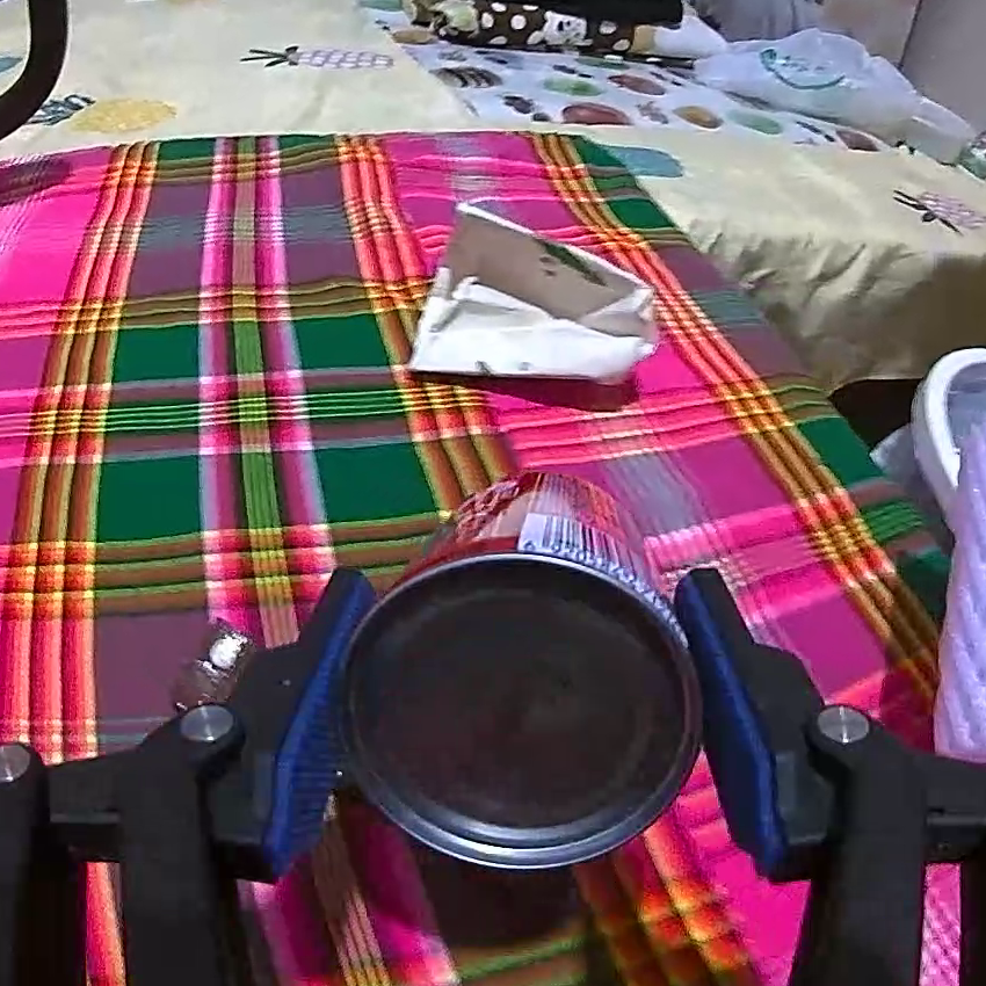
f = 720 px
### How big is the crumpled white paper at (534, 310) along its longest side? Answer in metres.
about 0.09 m

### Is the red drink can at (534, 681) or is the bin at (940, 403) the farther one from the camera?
the bin

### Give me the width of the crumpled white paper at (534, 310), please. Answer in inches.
about 2 in

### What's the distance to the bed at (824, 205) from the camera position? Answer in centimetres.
about 72 cm

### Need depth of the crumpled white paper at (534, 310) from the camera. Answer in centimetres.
about 29 cm

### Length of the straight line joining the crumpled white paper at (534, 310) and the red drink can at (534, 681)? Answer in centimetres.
about 20 cm

